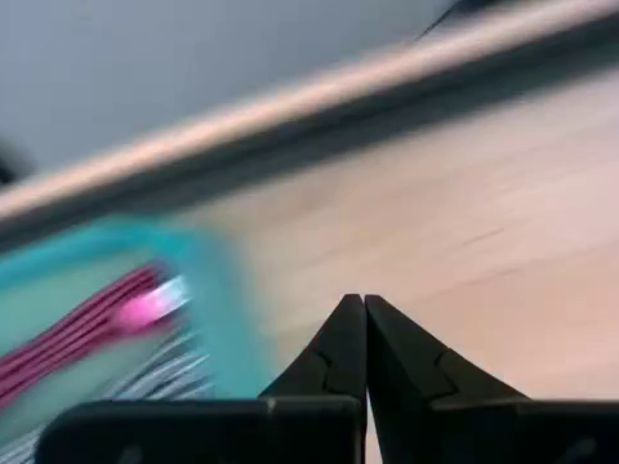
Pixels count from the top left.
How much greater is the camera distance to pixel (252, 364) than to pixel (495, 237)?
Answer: Close to 1in.
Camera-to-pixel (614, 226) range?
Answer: 6in from the camera.
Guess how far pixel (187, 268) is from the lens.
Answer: Maybe 7in.
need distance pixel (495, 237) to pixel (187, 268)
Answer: It's about 5in.
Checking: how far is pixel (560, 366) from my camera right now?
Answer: 6in from the camera.
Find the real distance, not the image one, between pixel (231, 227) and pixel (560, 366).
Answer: About 6in, straight-line.
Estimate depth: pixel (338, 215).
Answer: That's 7in.
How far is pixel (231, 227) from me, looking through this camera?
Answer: About 7in.
